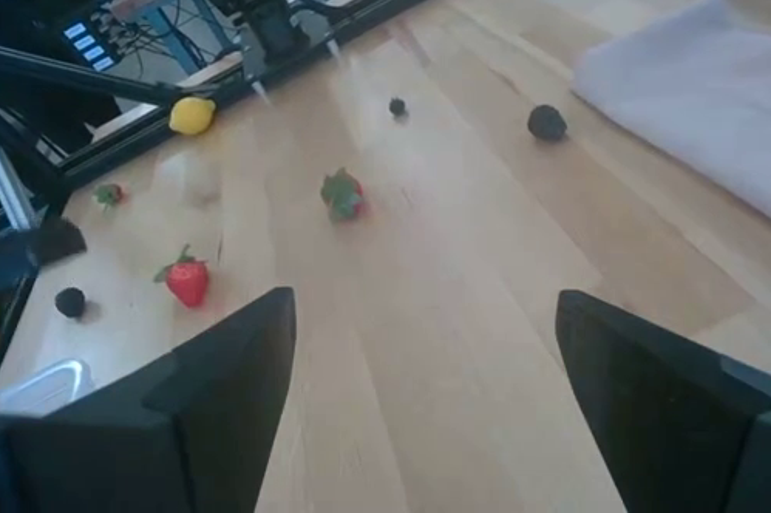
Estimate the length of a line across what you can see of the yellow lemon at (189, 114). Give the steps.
Real size ~ 4.7 cm
Edges: (171, 110), (210, 120)
Size in pixels = sqrt((210 - 171)**2 + (120 - 110)**2) = 40 px
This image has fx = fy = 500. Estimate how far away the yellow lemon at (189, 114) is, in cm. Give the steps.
Depth = focal length * real size / size in pixels = 500 * 4.7 / 40 = 58.8 cm
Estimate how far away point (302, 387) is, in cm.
30.4
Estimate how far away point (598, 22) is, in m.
0.45
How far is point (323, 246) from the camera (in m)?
0.39
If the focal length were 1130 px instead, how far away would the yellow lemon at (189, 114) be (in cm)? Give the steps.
Depth = focal length * real size / size in pixels = 1130 * 4.7 / 40 = 132.8 cm
